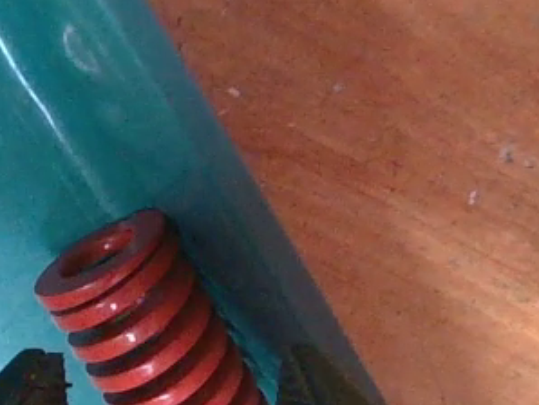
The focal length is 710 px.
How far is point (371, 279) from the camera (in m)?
0.175
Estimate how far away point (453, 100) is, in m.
0.173
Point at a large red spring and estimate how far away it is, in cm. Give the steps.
Pixel: (131, 304)
Edge pixels: (102, 390), (224, 326)
Size in pixels = √((224 - 102)² + (390 - 326)²) = 138 px
True size ≈ 2.6 cm
Distance from the camera = focal length · true size / size in pixels = 710 · 2.6 / 138 = 13.4 cm
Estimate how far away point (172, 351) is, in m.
0.131
